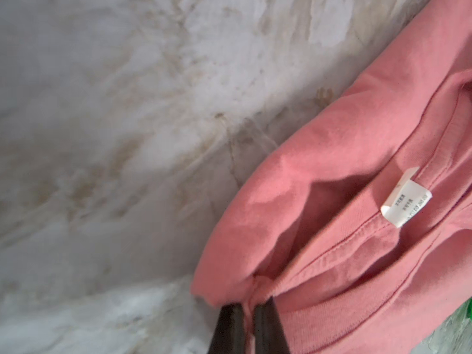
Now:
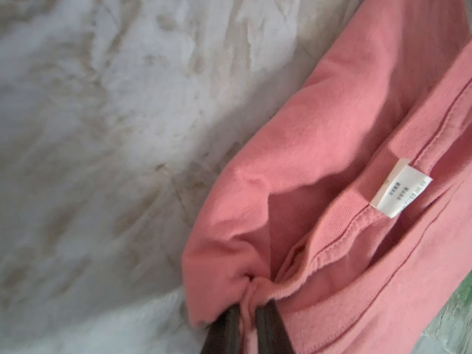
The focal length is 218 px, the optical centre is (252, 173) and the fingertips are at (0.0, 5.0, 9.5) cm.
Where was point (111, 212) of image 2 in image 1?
[172, 149]
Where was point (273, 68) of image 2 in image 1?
[327, 44]
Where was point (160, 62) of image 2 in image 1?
[235, 15]
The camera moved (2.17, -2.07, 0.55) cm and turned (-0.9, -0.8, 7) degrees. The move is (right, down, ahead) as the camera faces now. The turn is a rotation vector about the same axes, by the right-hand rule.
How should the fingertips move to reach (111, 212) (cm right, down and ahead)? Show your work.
Match in image 1: (172, 149)
Lens distortion: small
Corrected for the turn = (172, 149) rotated by (0.9, 0.8, -7) degrees = (173, 155)
Disparity in x = 173 - 111 = 62 px
Pixels from centre = 173 - 252 = -79 px
Depth = (focal length * move right - pixels from centre * move ahead) / disparity = (218 * 2.17 - (-79) * 0.55) / 62 = (473.06 - (-43.45)) / 62 = 516.51 / 62 = 8.3 cm
Right of the camera = (x - centre x) * depth / focal length = (111 - 252) * 8.3 / 218 = -5.4 cm
Down from the camera = (y - centre y) * depth / focal length = (212 - 173) * 8.3 / 218 = 1.5 cm
From the fingertips = (right, down, depth) - fingertips = (-5.4, 1.5, 8.3) - (0.0, 5.0, 9.5) = (-5.4, -3.5, -1.2) cm
Between the fingers? no
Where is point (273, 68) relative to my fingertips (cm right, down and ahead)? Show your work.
Match in image 1: (327, 44)
Lens distortion: small
Corrected for the turn = (327, 44) rotated by (0.9, 0.8, -7) degrees = (314, 30)
Disparity in x = 314 - 273 = 41 px
Pixels from centre = 314 - 252 = 62 px
Depth = (focal length * move right - pixels from centre * move ahead) / disparity = (218 * 2.17 - 62 * 0.55) / 41 = (473.06 - 34.1) / 41 = 438.96 / 41 = 10.7 cm
Right of the camera ≈ 1.1 cm
Down from the camera ≈ -4.8 cm
From the fingertips = (right, down, depth) - fingertips = (1.1, -4.8, 10.7) - (0.0, 5.0, 9.5) = (1.1, -9.8, 1.2) cm
Between the fingers? no
